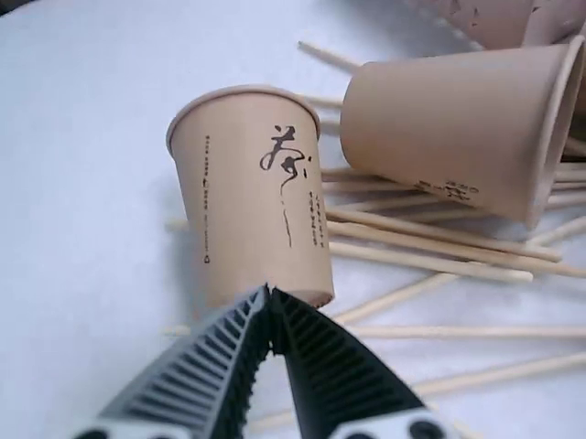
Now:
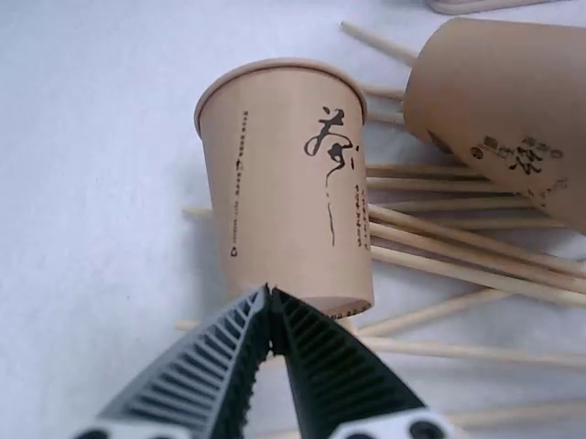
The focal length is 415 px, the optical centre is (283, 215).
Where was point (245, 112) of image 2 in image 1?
[207, 137]
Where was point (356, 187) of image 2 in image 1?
[310, 193]
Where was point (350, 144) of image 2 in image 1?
[302, 156]
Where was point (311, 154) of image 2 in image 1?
[266, 168]
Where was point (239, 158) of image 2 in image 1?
[205, 177]
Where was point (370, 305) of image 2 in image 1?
[332, 296]
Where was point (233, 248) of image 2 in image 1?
[206, 256]
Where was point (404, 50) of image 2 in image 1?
[354, 62]
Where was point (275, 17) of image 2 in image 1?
[236, 38]
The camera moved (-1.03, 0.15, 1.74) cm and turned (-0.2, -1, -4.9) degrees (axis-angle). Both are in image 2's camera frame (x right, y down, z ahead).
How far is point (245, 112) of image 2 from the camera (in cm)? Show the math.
Same point in image 1: (207, 137)
Lens distortion: small
Without the rotation = (207, 137) rotated by (0.2, 1, 4.9) degrees = (221, 130)
Disparity in x = 221 - 245 = -24 px
Pixels from centre = 221 - 283 = -62 px
Depth = (focal length * move right - pixels from centre * move ahead) / disparity = (415 * (-1.03) - (-62) * 1.74) / (-24) = (-427.45 - (-107.88)) / (-24) = -319.57 / (-24) = 13.3 cm
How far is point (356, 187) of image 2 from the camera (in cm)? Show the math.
Same point in image 1: (310, 193)
Lens distortion: small
Without the rotation = (310, 193) rotated by (0.2, 1, 4.9) degrees = (319, 194)
Disparity in x = 319 - 356 = -37 px
Pixels from centre = 319 - 283 = 36 px
Depth = (focal length * move right - pixels from centre * move ahead) / disparity = (415 * (-1.03) - 36 * 1.74) / (-37) = (-427.45 - 62.64) / (-37) = -490.09 / (-37) = 13.2 cm
